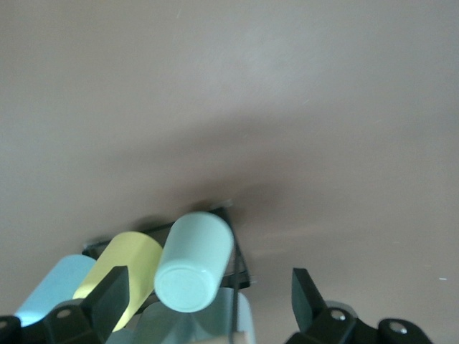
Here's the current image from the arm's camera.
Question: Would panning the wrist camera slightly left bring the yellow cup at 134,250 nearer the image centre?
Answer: yes

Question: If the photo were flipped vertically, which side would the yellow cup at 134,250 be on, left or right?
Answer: left

